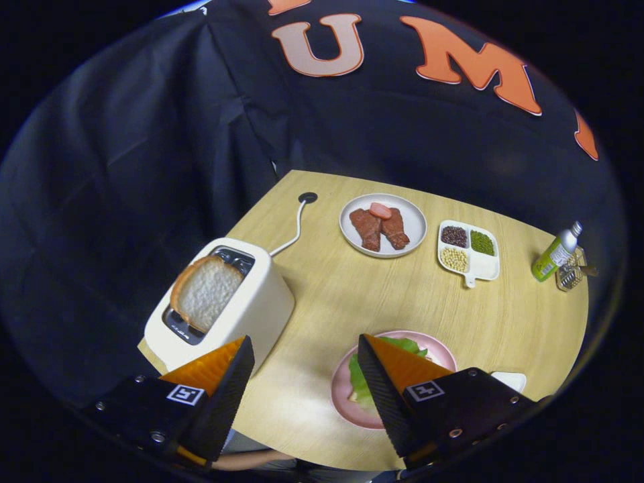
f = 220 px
which nearer point (432, 215) vs the bread slice located at (205, 290) ... bread slice located at (205, 290)
the toaster located at (252, 312) camera depth (cm) ... 24.1
depth order point (194, 182) vs point (401, 135) - farther ... point (194, 182)
point (243, 402) depth estimate (cm) ... 26.3
point (197, 145) camera distance (cm) ... 72.0
depth at point (160, 276) (cm) ... 72.1
point (173, 249) camera range (cm) ... 76.8
